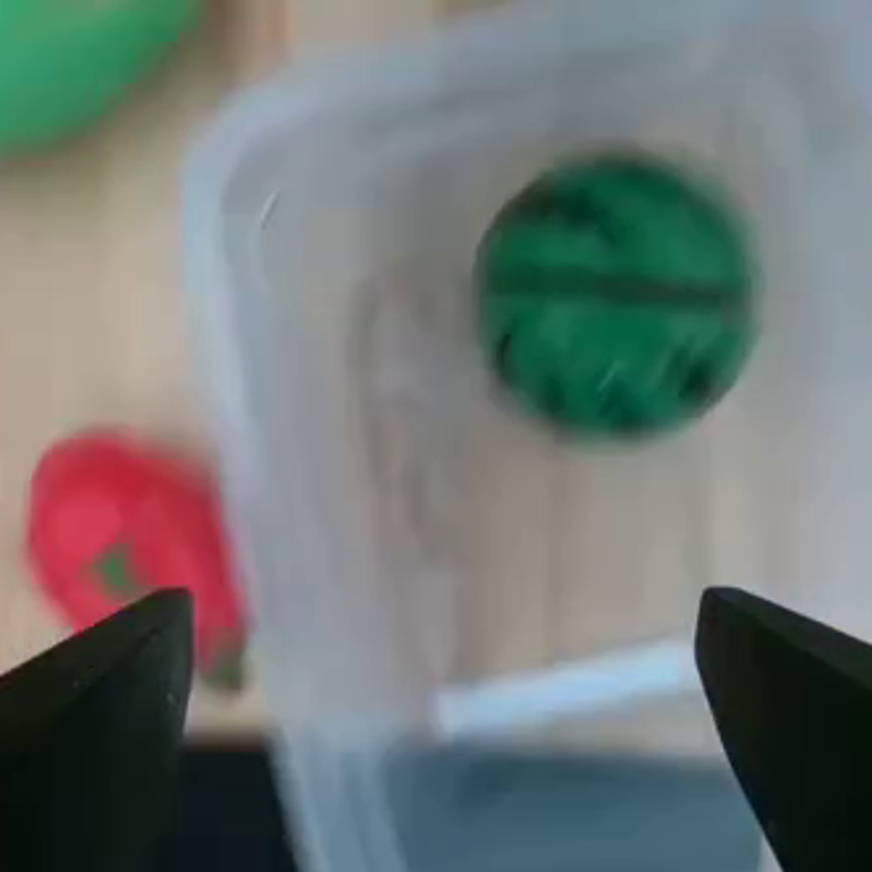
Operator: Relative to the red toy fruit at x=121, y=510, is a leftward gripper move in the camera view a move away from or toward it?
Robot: toward
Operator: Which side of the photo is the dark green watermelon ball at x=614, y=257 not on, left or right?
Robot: left
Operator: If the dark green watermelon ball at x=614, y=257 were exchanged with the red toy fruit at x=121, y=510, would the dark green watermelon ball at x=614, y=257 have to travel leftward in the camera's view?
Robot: yes
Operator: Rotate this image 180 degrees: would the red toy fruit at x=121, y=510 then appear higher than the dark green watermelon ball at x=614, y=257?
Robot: yes
